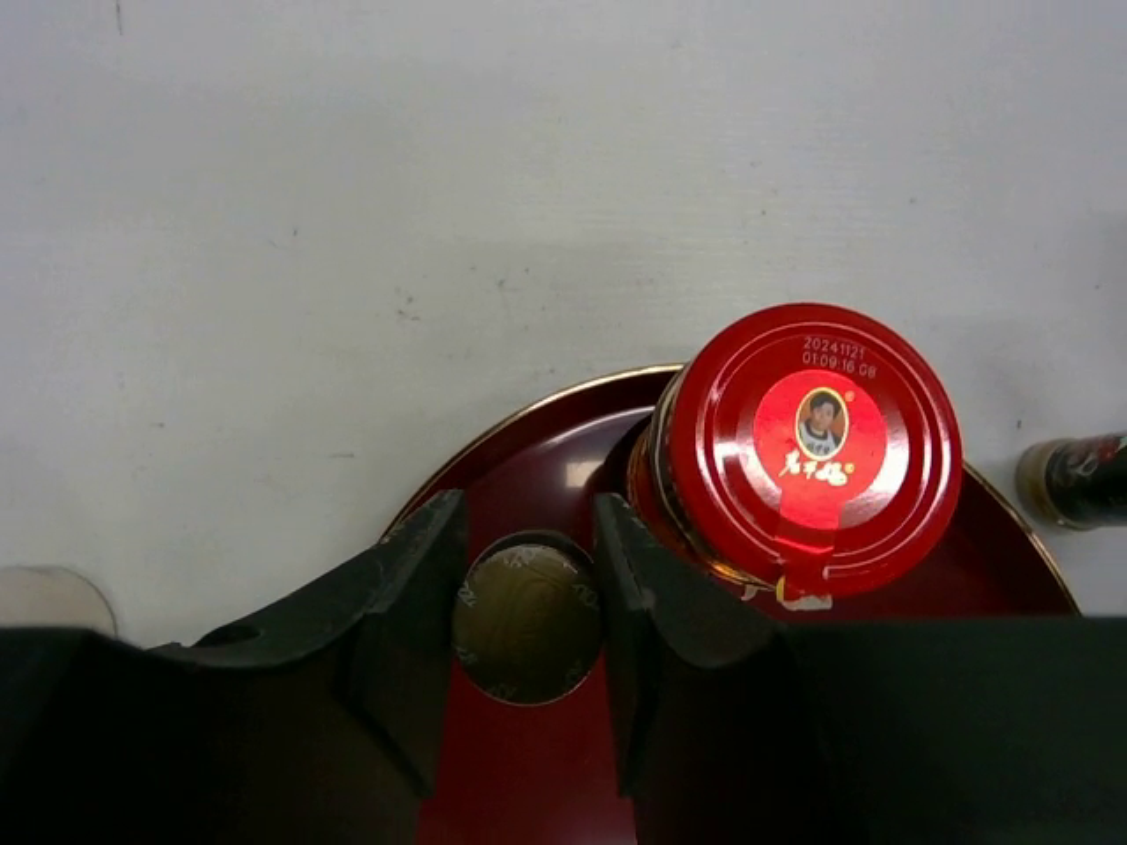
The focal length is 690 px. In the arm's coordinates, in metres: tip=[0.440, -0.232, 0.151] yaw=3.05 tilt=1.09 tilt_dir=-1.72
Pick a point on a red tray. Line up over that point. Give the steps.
Red tray: pixel (525, 773)
Going straight down, the gripper lands at: (510, 541)
Gap right in the picture ≈ 0.006 m
Gap up in the picture ≈ -0.088 m
Picture right, in the arm's axes = (cos(yaw), sin(yaw)) = (cos(3.05), sin(3.05)) = (-0.996, 0.091)
Picture up, in the arm's axes = (-sin(yaw), cos(yaw)) = (-0.091, -0.996)
Move = gap right × picture right + gap up × picture up = 0.006 × (-0.996, 0.091) + (-0.088) × (-0.091, -0.996) = (0.002, 0.088) m
New position = tip + move = (0.440, -0.232) + (0.002, 0.088) = (0.442, -0.144) m
Distance to move = √(0.002² + 0.088²) = 0.088 m
Lined up before the move (within 0.02 m)? 0.088 ≥ 0.02, so no
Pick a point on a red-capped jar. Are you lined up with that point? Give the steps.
Red-capped jar: pixel (796, 462)
Going straight down, the gripper lands at: (510, 541)
Gap right in the picture ≈ 0.058 m
Gap up in the picture ≈ 0.009 m
Picture right, in the arm's axes = (cos(yaw), sin(yaw)) = (cos(3.05), sin(3.05)) = (-0.996, 0.091)
Picture up, in the arm's axes = (-sin(yaw), cos(yaw)) = (-0.091, -0.996)
Move = gap right × picture right + gap up × picture up = 0.058 × (-0.996, 0.091) + 0.009 × (-0.091, -0.996) = (-0.059, -0.004) m
New position = tip + move = (0.440, -0.232) + (-0.059, -0.004) = (0.381, -0.236) m
Distance to move = √((-0.059)² + (-0.004)²) = 0.059 m
Lined up (within 0.02 m)? 0.059 ≥ 0.02, so no
